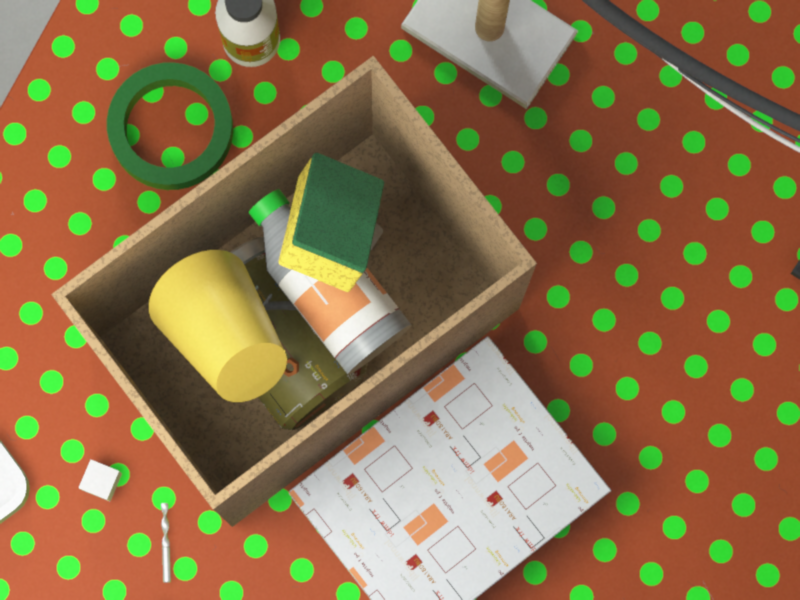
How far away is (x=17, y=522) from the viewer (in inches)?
74.72

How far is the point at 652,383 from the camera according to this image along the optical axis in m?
1.920

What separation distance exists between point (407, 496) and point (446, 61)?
0.381 metres

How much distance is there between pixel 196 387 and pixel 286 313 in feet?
0.411

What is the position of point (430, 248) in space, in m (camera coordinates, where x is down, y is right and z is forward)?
(-0.043, 0.026, 1.933)

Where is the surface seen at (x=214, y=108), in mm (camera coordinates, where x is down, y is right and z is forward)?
(-160, -155, 1929)

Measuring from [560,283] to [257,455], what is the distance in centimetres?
29.1

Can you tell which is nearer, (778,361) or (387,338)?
(387,338)

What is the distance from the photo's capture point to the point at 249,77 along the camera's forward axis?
6.425 feet

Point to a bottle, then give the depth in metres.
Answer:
(328, 306), 1.750 metres

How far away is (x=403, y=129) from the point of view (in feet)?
5.876

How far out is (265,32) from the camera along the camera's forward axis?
1.881 meters

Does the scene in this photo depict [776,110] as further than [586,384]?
No

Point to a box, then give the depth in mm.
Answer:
(450,486), 1844 mm

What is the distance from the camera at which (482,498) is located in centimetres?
184.3

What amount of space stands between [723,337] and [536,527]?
0.778 feet

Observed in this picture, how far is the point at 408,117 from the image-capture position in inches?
68.26

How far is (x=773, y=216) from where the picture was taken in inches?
76.50
